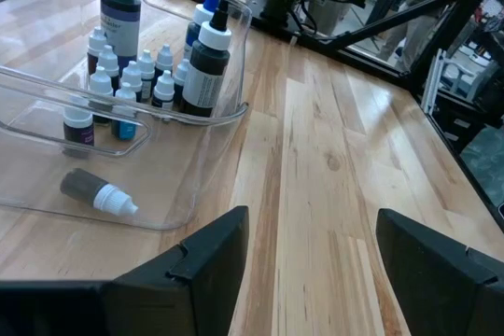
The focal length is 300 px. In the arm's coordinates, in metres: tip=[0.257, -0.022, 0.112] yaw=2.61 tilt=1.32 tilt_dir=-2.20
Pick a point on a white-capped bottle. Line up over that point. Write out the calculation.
White-capped bottle: pixel (145, 61)
Where the gripper would land: below the picture
Error right in the picture ~ -0.144 m
Error up in the picture ~ 0.221 m
Picture right, in the arm's axes = (cos(yaw), sin(yaw)) = (cos(2.61), sin(2.61)) = (-0.862, 0.507)
Picture up, in the arm's axes = (-sin(yaw), cos(yaw)) = (-0.507, -0.862)
Move = error right * picture right + error up * picture up = -0.144 * (-0.862, 0.507) + 0.221 * (-0.507, -0.862) = (0.012, -0.264) m
New position = tip + move = (0.257, -0.022) + (0.012, -0.264) = (0.269, -0.286) m
Distance to move = sqrt(0.012**2 + (-0.264)**2) = 0.264 m
Lined up already (within 0.02 m)? 0.264 >= 0.02, so no
